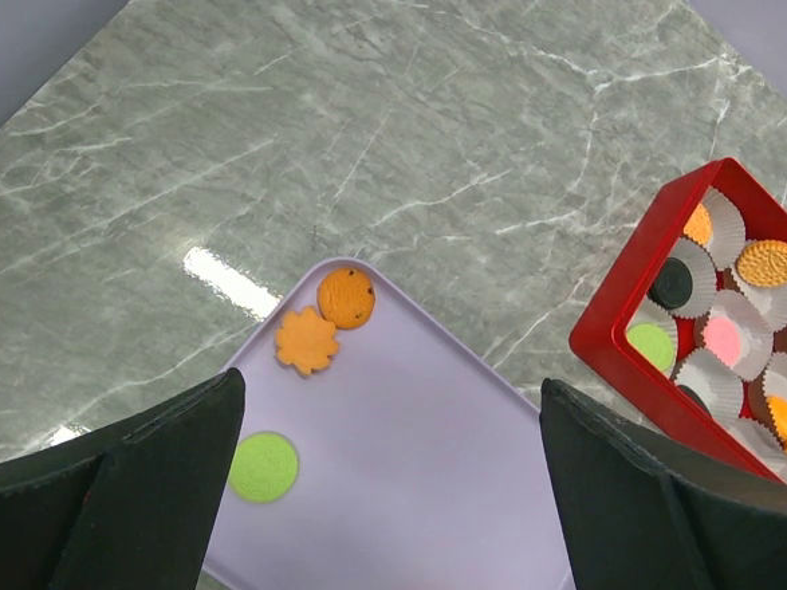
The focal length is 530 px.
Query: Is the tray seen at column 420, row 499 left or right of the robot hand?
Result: right
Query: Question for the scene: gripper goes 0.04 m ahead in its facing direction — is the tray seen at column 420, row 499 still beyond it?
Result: yes
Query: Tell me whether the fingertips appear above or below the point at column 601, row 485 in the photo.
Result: above
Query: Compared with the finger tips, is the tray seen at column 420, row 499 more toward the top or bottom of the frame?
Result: bottom
